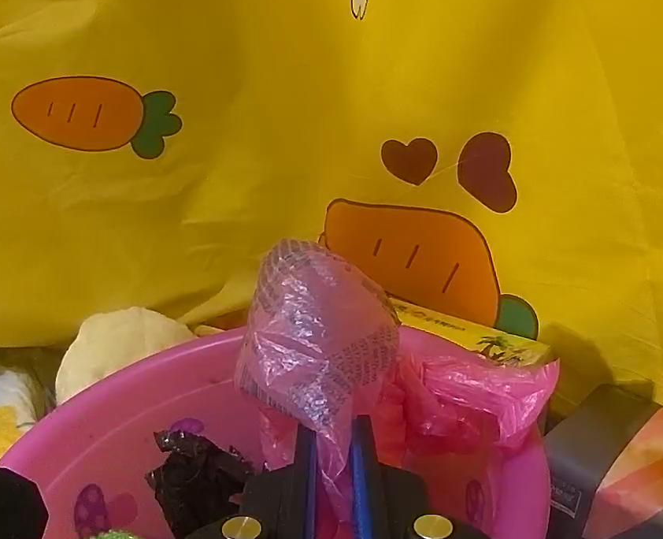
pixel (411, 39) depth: 0.260 m
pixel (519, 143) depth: 0.260 m
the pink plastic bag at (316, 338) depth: 0.117 m
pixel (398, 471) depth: 0.097 m
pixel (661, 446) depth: 0.194 m
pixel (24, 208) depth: 0.408 m
